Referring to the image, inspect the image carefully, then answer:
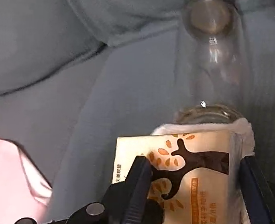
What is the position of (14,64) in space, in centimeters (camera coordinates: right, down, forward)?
(-31.5, -11.1, 56.2)

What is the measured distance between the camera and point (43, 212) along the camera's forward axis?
0.355 meters

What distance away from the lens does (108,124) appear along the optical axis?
0.334 meters

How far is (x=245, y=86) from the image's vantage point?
0.210 m

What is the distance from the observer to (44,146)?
0.432 m

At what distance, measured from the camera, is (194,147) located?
0.113m

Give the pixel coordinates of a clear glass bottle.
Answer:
(216,52)

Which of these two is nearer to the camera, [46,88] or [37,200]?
[37,200]

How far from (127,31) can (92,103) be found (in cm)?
13.3

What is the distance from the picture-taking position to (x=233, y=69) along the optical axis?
199mm

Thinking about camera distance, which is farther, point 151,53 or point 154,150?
point 151,53

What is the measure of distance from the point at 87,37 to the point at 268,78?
359 mm

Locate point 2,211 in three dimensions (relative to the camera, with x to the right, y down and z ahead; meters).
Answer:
(-0.287, 0.201, 0.426)

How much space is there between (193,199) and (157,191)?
0.020m

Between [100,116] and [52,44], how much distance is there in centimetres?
22.3

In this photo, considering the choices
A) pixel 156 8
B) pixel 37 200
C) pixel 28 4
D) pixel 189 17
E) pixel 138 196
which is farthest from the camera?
pixel 28 4

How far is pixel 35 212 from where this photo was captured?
1.196 feet

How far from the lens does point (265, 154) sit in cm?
17.0
